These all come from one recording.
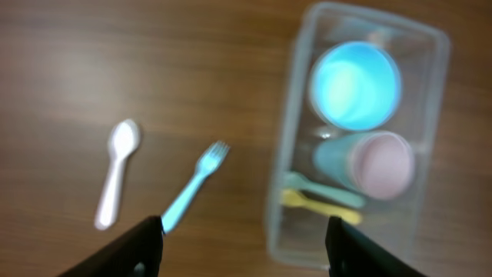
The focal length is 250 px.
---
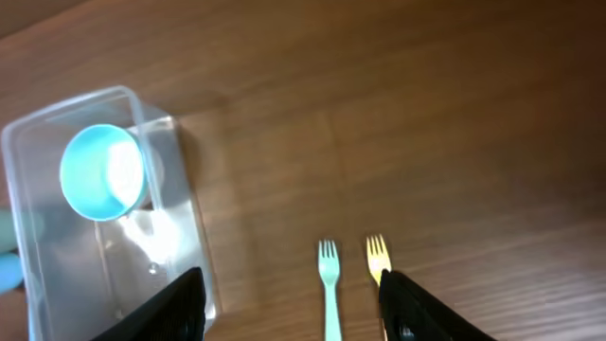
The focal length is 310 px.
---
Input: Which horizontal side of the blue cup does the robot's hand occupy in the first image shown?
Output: left
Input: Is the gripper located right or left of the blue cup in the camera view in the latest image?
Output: right
